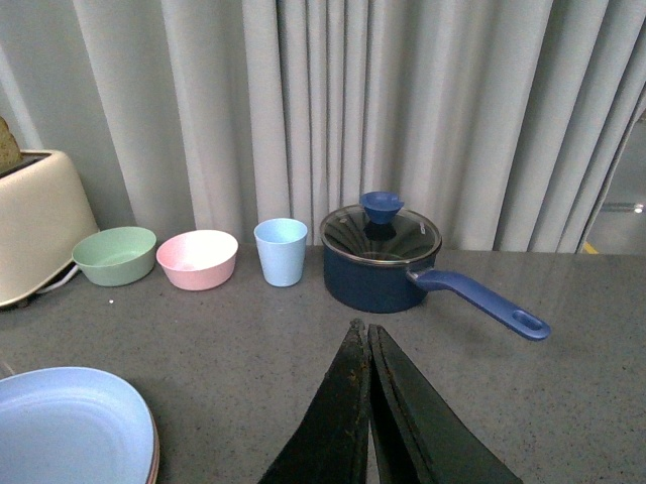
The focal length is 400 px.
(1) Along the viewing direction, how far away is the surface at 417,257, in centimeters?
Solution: The range from the camera to the surface at 417,257 is 50.2 cm.
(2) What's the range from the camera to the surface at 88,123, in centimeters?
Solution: Looking through the camera, the surface at 88,123 is about 62.6 cm away.
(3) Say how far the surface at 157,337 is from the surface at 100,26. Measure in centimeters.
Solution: The actual distance between the surface at 157,337 and the surface at 100,26 is close to 40.7 cm.
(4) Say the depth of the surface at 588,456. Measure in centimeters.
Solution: The estimated depth of the surface at 588,456 from the camera is 36.5 cm.
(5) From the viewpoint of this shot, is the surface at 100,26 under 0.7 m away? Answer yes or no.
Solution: Yes.
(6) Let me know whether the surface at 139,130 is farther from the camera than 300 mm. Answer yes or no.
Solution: Yes.
